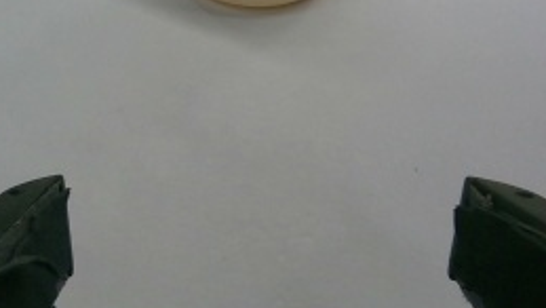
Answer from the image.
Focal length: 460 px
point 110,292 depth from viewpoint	6.5 inches
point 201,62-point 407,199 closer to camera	point 407,199
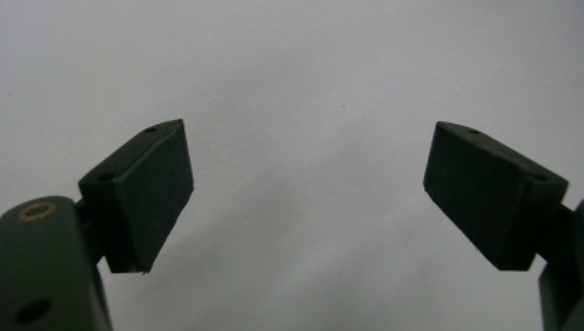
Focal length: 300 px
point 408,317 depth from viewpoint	4.9 inches
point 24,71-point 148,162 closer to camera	point 148,162
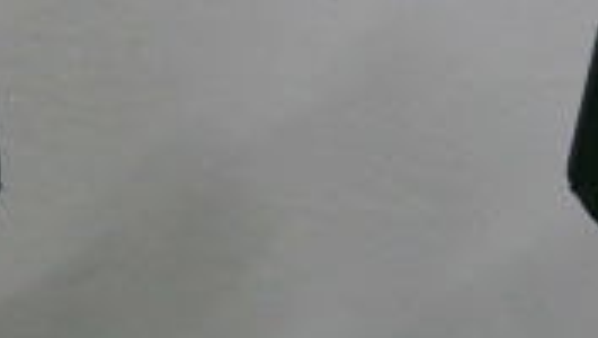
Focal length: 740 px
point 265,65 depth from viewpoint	6.2 inches
